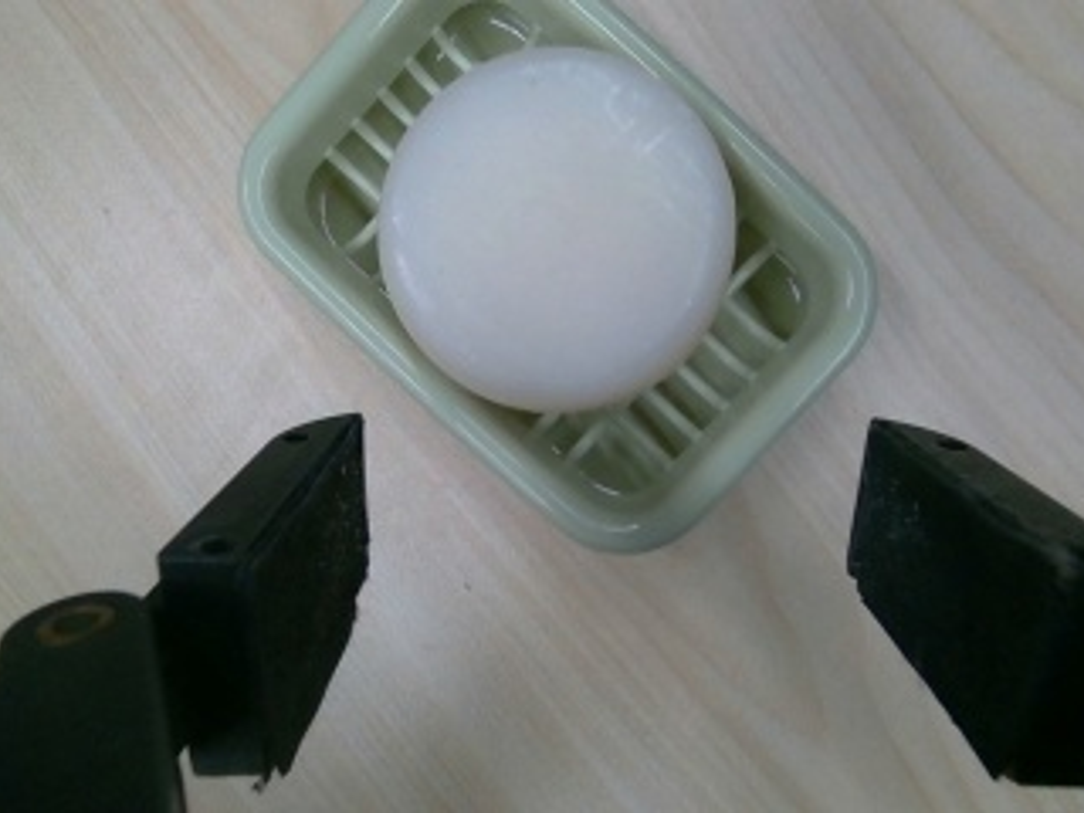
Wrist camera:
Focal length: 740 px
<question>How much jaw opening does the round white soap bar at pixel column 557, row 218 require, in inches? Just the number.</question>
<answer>2.5</answer>
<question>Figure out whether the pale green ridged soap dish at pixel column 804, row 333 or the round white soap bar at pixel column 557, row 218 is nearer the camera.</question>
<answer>round white soap bar</answer>
